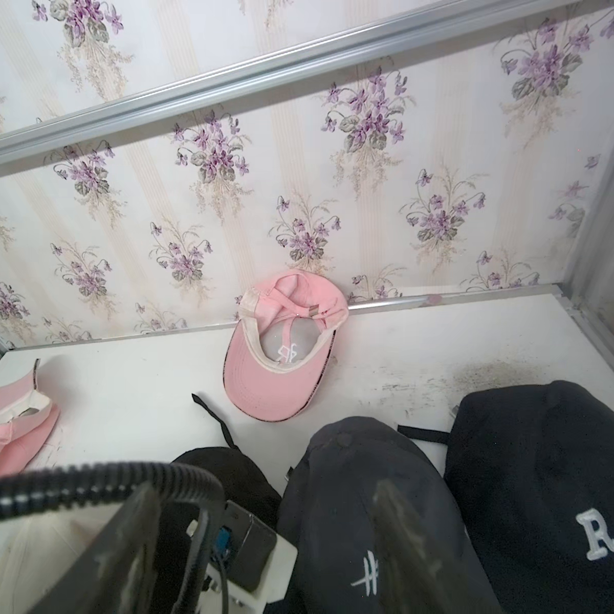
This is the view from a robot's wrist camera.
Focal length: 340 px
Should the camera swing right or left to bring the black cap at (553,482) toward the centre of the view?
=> right
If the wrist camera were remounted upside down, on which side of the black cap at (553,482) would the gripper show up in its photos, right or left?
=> right
